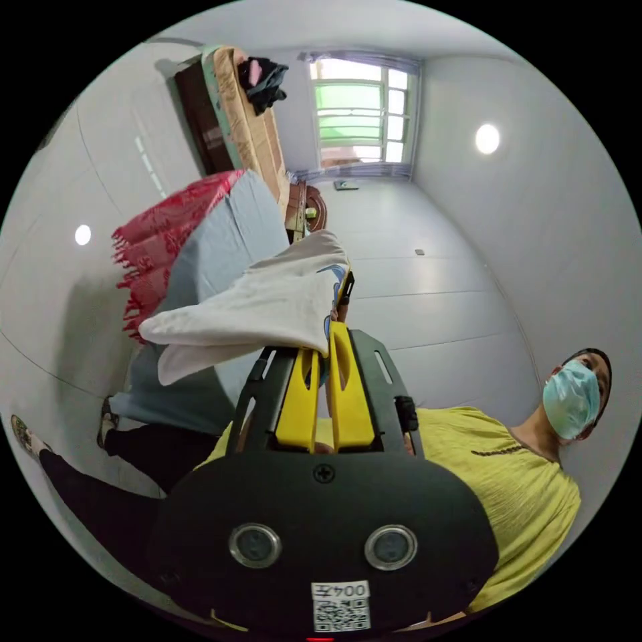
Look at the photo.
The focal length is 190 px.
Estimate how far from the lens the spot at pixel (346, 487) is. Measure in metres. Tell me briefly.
Roughly 0.04 metres.

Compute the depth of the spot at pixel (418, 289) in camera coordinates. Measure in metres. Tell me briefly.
About 2.36 metres from the camera.

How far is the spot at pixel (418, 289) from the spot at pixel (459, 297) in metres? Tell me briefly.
~0.68 metres

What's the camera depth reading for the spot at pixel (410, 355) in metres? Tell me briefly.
Depth: 2.03 metres.

